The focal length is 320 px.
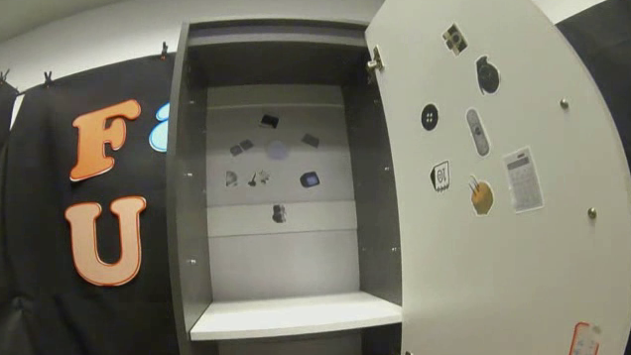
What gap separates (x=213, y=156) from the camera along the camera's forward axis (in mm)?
736

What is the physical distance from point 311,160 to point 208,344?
518 millimetres

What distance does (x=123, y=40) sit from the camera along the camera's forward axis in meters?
1.093

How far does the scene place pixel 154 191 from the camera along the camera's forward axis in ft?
2.811

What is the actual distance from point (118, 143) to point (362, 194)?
2.485ft

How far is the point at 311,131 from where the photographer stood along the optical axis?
801mm

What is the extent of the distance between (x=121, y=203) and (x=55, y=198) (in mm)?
271

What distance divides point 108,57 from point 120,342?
3.997 feet

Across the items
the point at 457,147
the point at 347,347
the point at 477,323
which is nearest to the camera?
the point at 477,323

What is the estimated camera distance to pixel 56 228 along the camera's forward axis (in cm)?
78.5

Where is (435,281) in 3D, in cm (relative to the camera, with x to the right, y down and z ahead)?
(15.4, 14.0, 37.1)

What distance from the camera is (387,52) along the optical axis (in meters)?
0.501

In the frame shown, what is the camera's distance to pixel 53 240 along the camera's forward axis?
30.30 inches

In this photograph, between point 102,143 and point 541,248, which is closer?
point 541,248

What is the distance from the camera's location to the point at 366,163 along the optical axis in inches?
26.34

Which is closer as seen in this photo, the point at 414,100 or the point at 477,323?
the point at 477,323

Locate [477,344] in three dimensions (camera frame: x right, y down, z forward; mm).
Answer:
(177, 185, 267)

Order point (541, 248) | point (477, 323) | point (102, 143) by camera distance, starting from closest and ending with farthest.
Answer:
point (541, 248)
point (477, 323)
point (102, 143)

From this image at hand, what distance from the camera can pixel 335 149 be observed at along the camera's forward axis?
31.49 inches

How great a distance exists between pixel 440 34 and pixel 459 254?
0.303 m

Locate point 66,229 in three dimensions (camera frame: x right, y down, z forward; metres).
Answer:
(-0.769, 0.131, 0.792)

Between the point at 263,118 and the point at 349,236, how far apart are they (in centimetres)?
38.6

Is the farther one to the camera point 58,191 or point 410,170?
point 58,191
